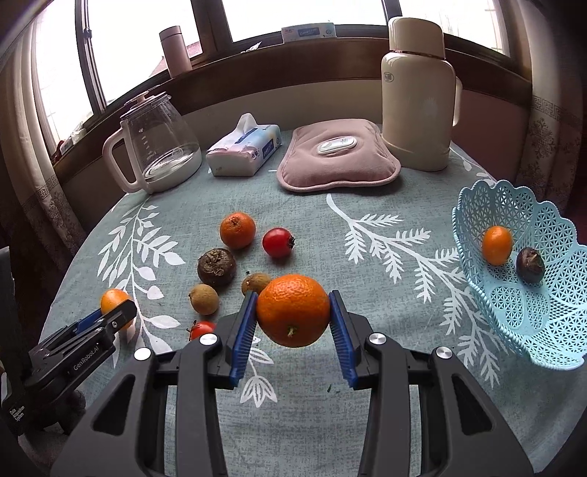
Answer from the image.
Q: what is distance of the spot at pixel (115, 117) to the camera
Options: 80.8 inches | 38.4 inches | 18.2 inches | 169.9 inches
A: 18.2 inches
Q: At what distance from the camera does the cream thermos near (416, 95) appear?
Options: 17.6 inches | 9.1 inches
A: 9.1 inches
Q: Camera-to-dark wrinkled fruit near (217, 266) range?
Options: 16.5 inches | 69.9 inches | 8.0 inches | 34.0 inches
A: 8.0 inches
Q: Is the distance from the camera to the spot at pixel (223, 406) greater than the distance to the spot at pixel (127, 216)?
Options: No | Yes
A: No
